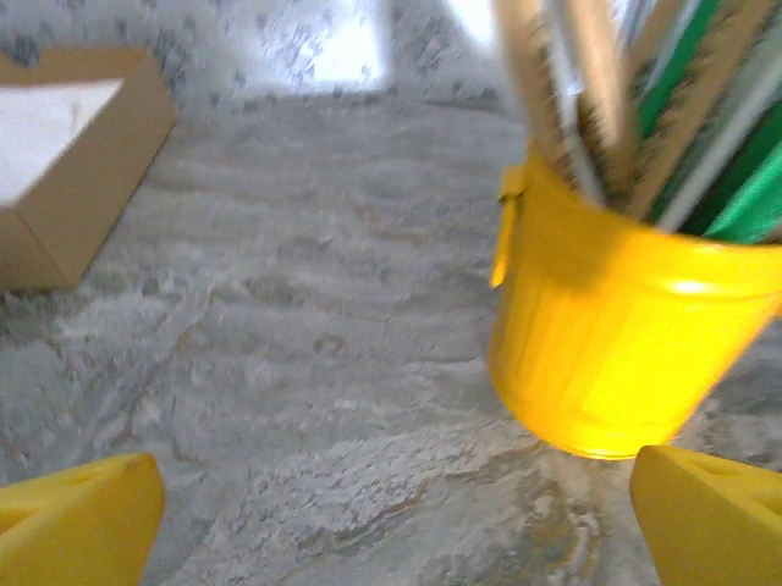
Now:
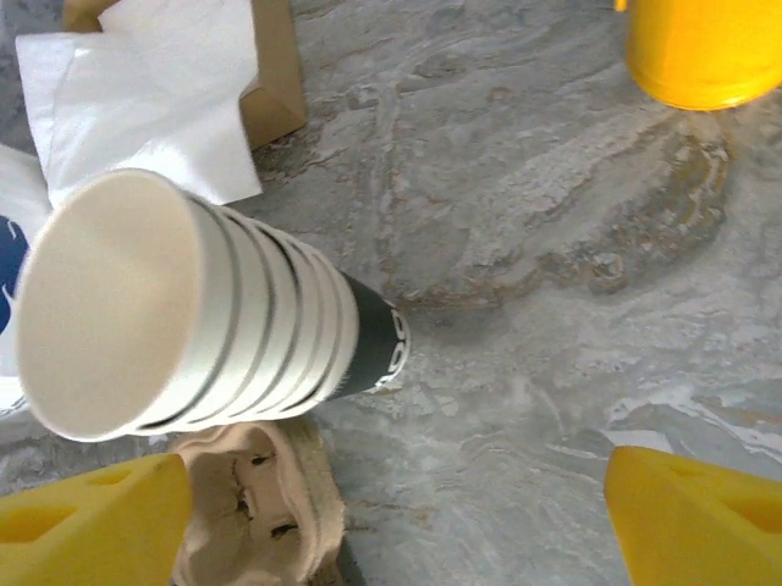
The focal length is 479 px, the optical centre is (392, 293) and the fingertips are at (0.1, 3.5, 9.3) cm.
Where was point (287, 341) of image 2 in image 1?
out of view
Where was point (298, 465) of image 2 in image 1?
out of view
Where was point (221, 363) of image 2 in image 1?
out of view
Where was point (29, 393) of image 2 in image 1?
out of view
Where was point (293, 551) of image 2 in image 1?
out of view
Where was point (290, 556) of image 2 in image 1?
out of view
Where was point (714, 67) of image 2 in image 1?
[594, 401]
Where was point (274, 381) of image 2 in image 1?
out of view
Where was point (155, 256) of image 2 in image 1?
out of view
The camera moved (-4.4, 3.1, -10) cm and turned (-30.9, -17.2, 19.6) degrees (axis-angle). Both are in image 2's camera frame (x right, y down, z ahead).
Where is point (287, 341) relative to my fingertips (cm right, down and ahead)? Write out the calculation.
Match in image 1: out of view, so can't triangulate
Depth ≈ 17.8 cm
Right of the camera = (x − centre x) × depth ÷ focal length = (287 − 392) × 17.8 ÷ 479 = -3.9 cm
Down from the camera = (y − centre y) × depth ÷ focal length = (341 − 293) × 17.8 ÷ 479 = 1.8 cm
Offset = (right, down, depth) − fingertips = (-3.9, 1.8, 17.8) − (0.1, 3.5, 9.3) = (-4.0, -1.7, 8.5) cm
Between the fingers? no
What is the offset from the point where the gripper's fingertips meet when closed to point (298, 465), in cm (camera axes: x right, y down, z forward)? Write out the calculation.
Match in image 1: out of view, so can't triangulate
Depth ≈ 25.8 cm
Right of the camera = (x − centre x) × depth ÷ focal length = (298 − 392) × 25.8 ÷ 479 = -5.1 cm
Down from the camera = (y − centre y) × depth ÷ focal length = (465 − 293) × 25.8 ÷ 479 = 9.3 cm
Offset = (right, down, depth) − fingertips = (-5.1, 9.3, 25.8) − (0.1, 3.5, 9.3) = (-5.2, 5.8, 16.5) cm
Between the fingers? no
